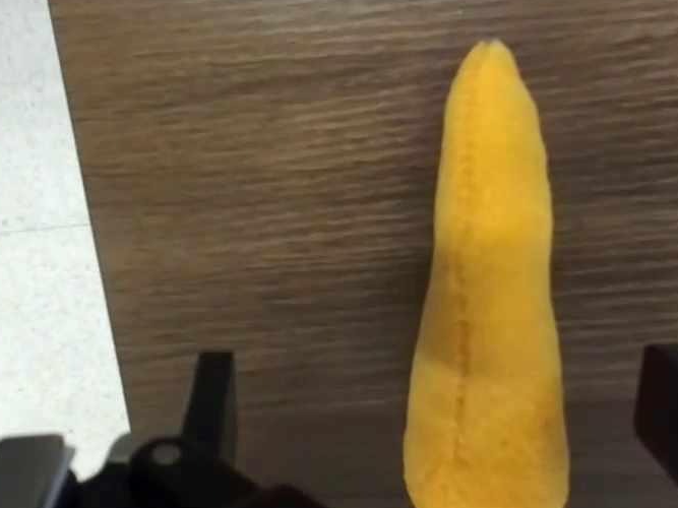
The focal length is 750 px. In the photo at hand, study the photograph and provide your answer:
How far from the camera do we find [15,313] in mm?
993

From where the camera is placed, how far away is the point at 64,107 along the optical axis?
911 millimetres

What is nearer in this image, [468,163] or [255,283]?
[468,163]

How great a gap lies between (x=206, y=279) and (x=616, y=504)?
0.129m

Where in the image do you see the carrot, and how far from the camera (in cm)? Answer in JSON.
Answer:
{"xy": [493, 267], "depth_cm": 15.4}

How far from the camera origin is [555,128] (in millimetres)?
184

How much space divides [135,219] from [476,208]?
0.315ft

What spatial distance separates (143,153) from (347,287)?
0.065m

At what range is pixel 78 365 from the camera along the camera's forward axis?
0.999 meters

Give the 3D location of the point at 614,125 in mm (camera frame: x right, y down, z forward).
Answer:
(66, -31, 183)

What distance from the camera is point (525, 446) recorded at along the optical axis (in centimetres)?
15.3

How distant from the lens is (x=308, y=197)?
7.70 inches

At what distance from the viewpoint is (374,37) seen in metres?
0.184

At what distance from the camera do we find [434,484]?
6.34 inches

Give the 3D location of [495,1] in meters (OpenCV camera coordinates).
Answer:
(0.036, -0.059, 0.179)

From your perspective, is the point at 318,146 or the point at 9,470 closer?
the point at 9,470

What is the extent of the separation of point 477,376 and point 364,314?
0.176 ft

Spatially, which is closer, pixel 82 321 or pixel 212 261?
pixel 212 261
